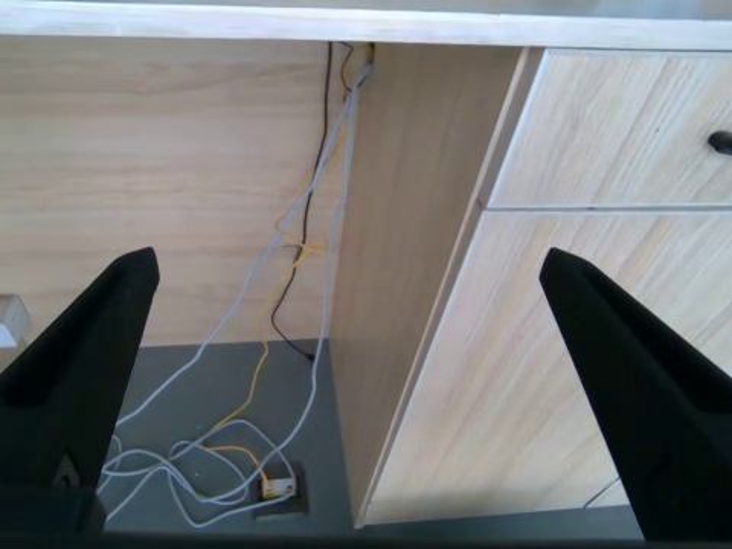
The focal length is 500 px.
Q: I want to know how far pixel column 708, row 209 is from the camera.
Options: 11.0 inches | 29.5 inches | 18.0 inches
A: 18.0 inches
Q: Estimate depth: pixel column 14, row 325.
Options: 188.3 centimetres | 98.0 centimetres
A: 98.0 centimetres
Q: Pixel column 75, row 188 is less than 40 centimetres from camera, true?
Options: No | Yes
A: No
